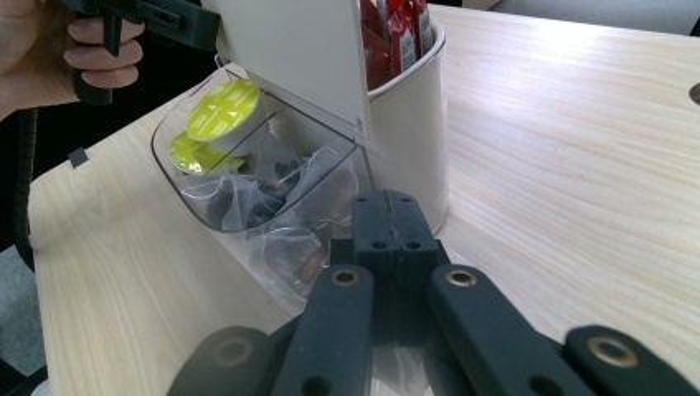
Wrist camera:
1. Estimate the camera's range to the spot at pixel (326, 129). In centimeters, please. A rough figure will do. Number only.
18
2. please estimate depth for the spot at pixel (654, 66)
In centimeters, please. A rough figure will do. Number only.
33
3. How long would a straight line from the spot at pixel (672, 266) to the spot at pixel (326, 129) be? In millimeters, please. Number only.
215
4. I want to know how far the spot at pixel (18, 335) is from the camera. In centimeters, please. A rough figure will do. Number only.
121
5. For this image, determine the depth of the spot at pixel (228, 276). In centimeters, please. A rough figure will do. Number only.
28
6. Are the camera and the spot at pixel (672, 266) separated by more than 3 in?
yes
